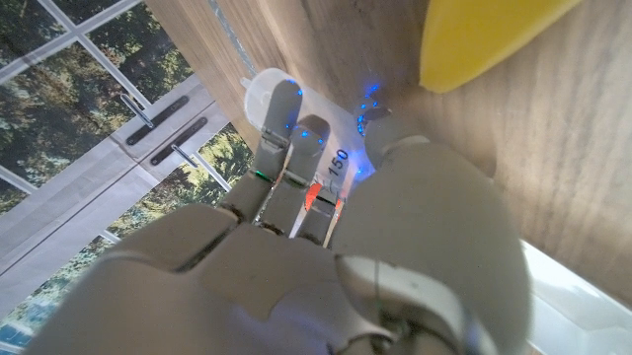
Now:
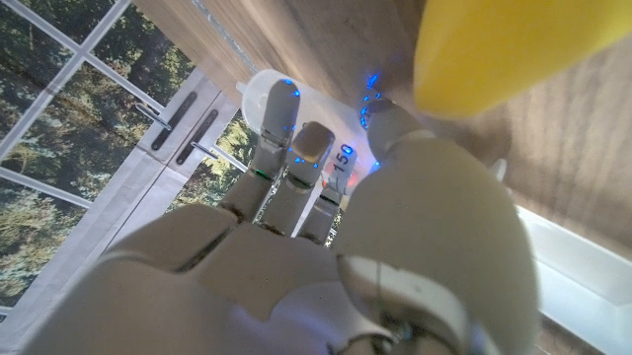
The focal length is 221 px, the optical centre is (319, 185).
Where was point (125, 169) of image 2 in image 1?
[89, 158]
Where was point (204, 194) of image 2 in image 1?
[174, 203]
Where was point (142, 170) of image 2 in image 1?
[109, 163]
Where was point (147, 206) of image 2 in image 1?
[104, 204]
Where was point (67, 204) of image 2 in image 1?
[5, 185]
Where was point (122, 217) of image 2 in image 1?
[70, 211]
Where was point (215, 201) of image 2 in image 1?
hidden
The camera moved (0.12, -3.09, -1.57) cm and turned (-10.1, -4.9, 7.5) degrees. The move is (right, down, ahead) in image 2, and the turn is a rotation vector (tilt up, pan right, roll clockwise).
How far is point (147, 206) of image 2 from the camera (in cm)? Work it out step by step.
Match in image 1: (104, 204)
Lens distortion: small
With the camera's turn undone = (104, 204) rotated by (10.1, 4.9, -7.5) degrees = (141, 190)
Disparity in y = 190 − 206 = -16 px
Pixels from centre = 190 − 185 = 5 px
Depth = (focal length × move down − pixels from centre × move ahead) ÷ disparity = (221 × (-3.09) − 5 × (-1.57)) ÷ (-16) = (-682.89 − (-7.85)) ÷ (-16) = -675.04 ÷ (-16) = 42.2 cm
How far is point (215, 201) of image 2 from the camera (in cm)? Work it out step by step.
Match in image 1: hidden, so can't triangulate
Estimated depth ≈ 49.7 cm
